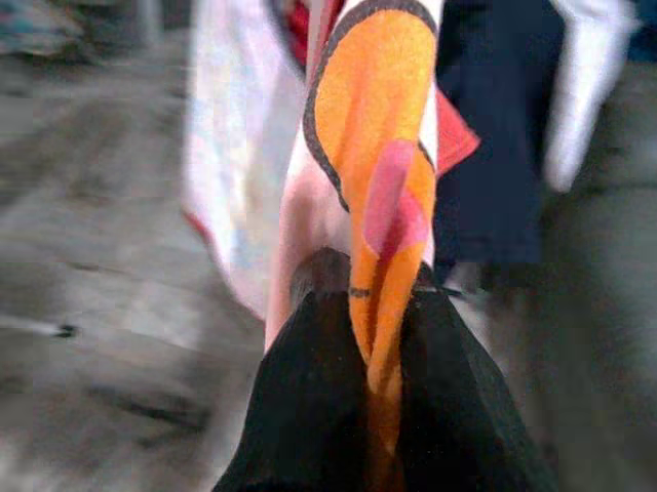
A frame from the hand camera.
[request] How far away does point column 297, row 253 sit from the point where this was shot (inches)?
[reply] 4.0 inches
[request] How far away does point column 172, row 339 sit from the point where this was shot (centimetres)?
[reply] 88.7 centimetres
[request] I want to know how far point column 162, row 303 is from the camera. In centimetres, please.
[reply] 95.1 centimetres
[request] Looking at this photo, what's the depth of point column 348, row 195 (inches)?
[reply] 2.6 inches
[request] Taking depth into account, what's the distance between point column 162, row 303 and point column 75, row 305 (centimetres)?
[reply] 18.2 centimetres
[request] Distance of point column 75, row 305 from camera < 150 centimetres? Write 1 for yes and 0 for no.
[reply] 1
